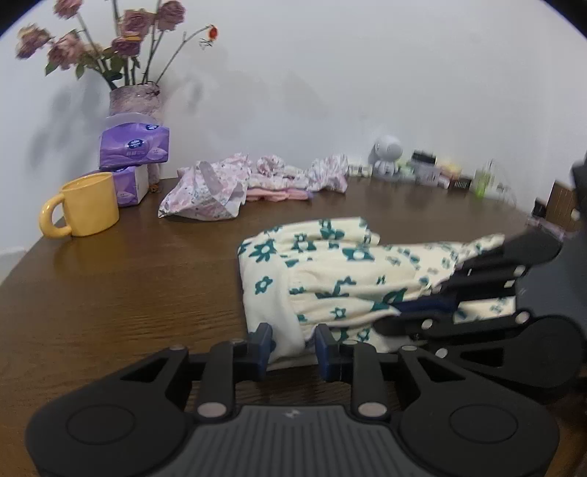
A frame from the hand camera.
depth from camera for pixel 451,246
Roughly 32.7 centimeters from the viewpoint.
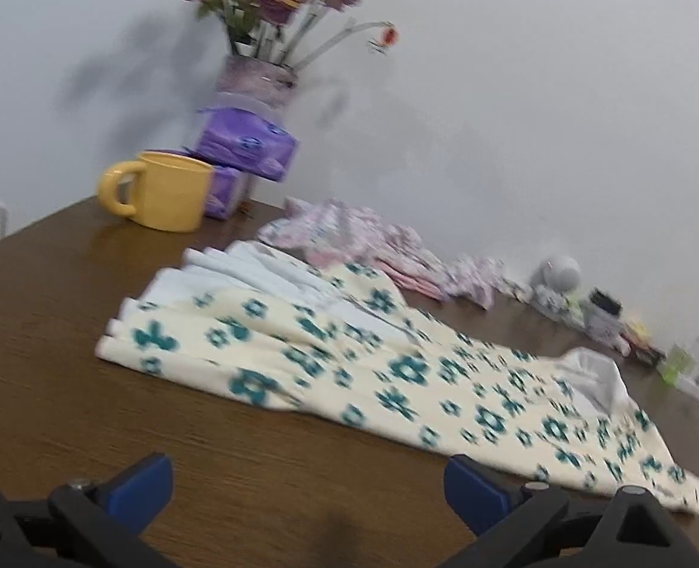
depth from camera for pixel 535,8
Roughly 72.3 centimeters from the viewpoint.
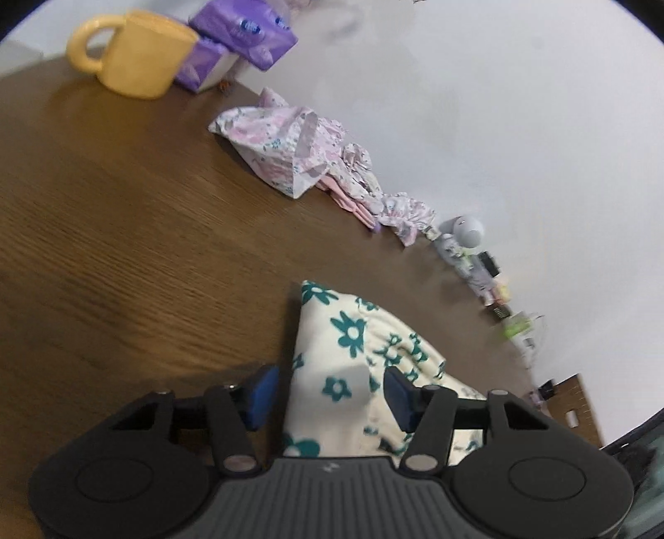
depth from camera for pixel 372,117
Roughly 55.7 centimeters from the viewpoint.
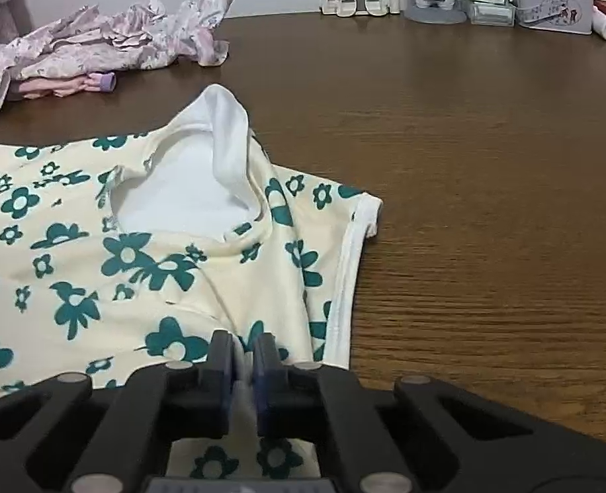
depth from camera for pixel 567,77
Roughly 39.6 centimeters from the viewpoint.
